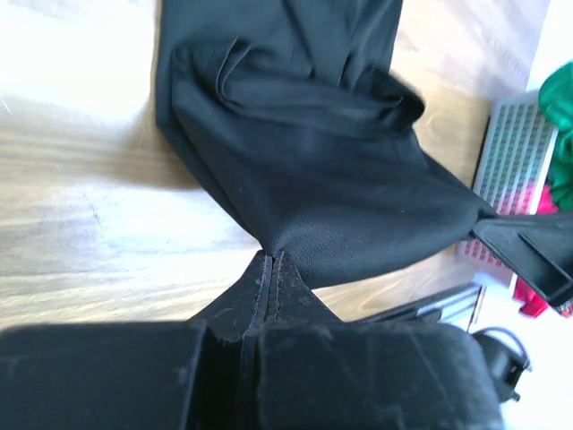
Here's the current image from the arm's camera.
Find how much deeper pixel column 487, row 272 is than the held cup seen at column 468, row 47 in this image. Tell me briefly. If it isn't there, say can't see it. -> can't see it
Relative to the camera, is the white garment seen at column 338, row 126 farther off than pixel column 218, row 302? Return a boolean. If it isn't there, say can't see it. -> can't see it
Find any cloth. Give the pixel, then the depth in cm. If it isn't there, say can't see it. -> column 304, row 171, 21.2 cm
Camera-to-pixel column 31, row 151 range? Tell me briefly. -> The depth of pixel column 31, row 151 is 17.1 cm.
